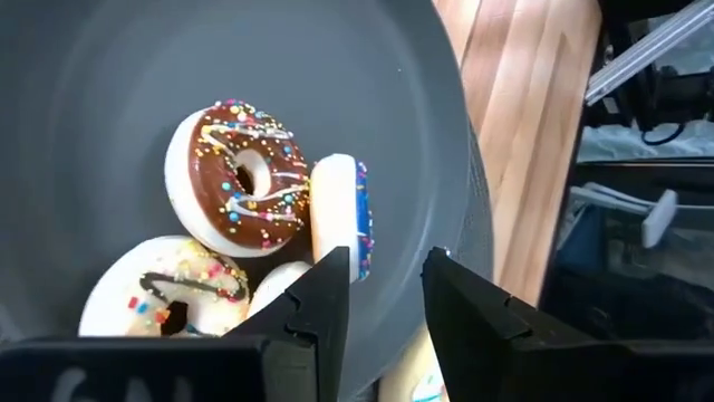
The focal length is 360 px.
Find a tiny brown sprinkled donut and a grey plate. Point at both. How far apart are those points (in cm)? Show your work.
Tiny brown sprinkled donut: pixel (219, 134), depth: about 10.5 cm
Grey plate: pixel (115, 65), depth: about 10.4 cm
Difference across the image: about 3.7 cm
Depth difference = 10.5 - 10.4 = 0.1 cm
Distance = sqrt(difference across the image^2 + depth difference^2) = sqrt(3.7^2 + 0.1^2) = 3.7 cm
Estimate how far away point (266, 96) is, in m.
0.139
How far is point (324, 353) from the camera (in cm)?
6.3
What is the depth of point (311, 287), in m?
0.076
